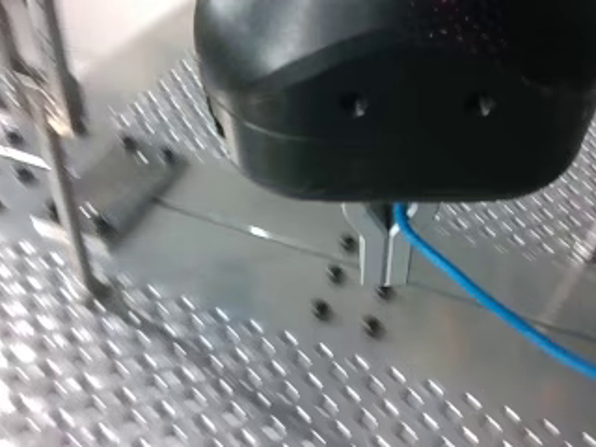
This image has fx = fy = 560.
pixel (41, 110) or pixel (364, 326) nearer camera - Pixel (41, 110)
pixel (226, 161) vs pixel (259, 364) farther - Pixel (226, 161)
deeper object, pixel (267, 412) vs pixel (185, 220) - Pixel (185, 220)
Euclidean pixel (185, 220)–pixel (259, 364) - 0.119 m
